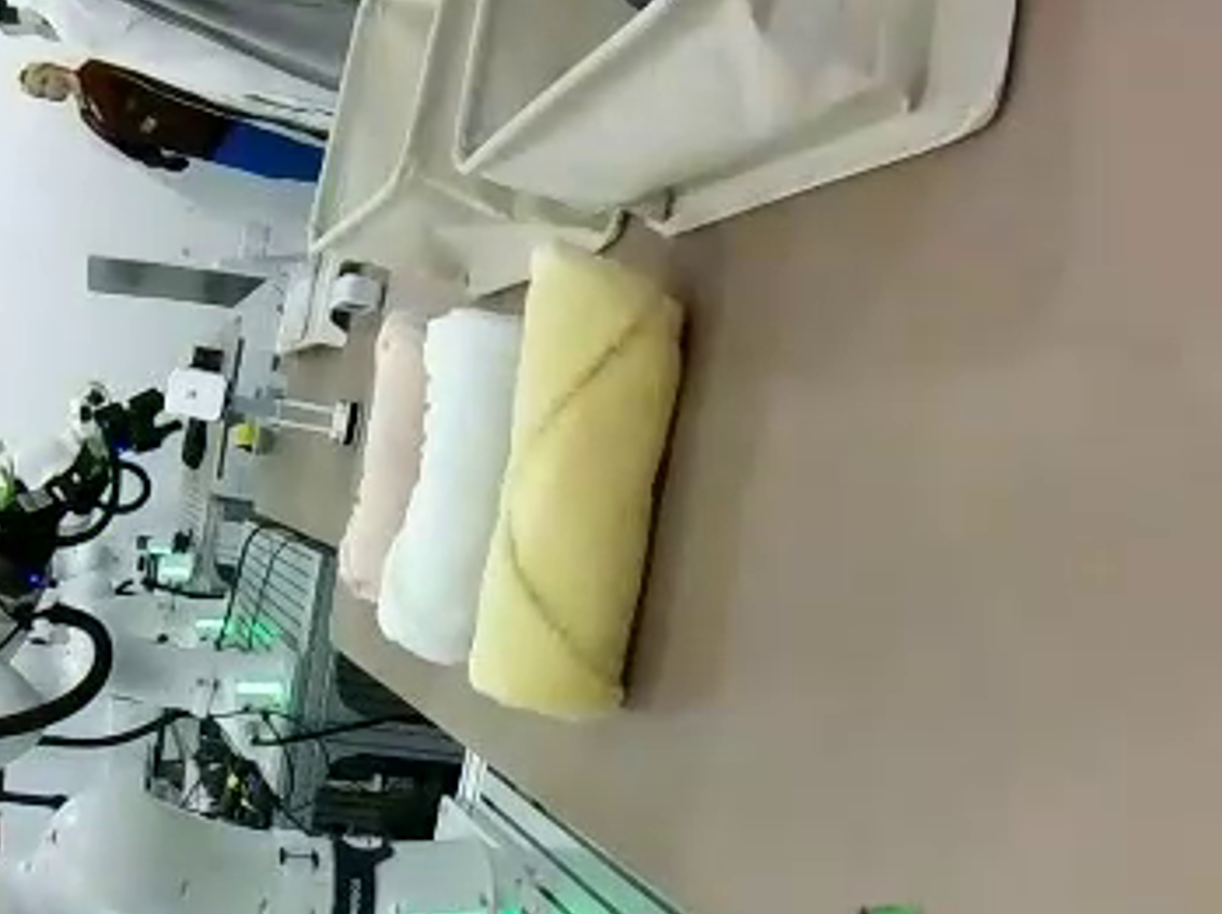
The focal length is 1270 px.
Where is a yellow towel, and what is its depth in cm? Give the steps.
Location: (600, 358)
Edges: (544, 713), (614, 264)
Size in the image = √((614 - 544)² + (713 - 264)²) = 454 px
Actual size ≈ 21.5 cm
Distance = focal length · actual size / size in the image = 1270 · 21.5 / 454 = 60.1 cm
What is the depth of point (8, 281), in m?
4.265
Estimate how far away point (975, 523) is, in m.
0.400
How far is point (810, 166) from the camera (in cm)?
48.2
